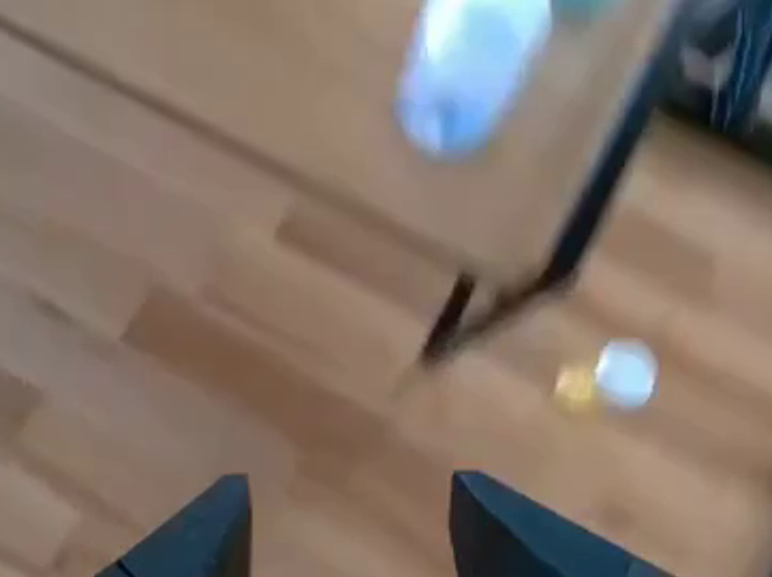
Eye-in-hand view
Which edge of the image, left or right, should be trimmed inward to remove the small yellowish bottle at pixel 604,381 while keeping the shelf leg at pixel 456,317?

Right

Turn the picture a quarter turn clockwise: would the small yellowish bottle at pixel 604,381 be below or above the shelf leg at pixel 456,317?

Below

